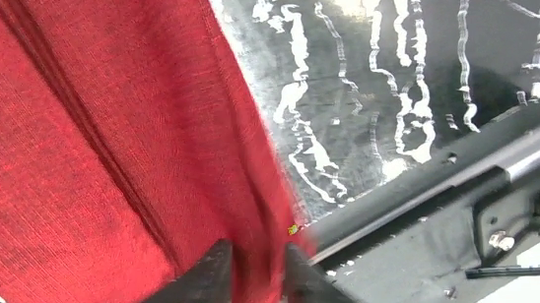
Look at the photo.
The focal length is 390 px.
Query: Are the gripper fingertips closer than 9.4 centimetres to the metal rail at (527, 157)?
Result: no
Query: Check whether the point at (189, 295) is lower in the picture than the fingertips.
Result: yes
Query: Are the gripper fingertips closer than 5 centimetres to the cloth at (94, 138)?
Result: no
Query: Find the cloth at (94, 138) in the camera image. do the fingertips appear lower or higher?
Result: lower
